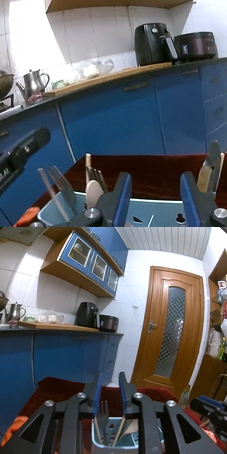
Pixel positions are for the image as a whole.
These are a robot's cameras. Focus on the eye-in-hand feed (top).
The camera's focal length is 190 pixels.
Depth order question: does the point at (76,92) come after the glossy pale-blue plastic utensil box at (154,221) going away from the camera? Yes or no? Yes.
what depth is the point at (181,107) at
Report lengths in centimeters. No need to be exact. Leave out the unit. 102
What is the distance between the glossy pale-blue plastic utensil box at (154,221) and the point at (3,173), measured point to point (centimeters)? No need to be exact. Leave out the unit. 16
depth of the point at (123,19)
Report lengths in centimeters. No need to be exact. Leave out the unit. 134
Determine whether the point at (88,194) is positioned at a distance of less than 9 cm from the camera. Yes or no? No.
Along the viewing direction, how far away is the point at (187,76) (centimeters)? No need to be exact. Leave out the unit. 102
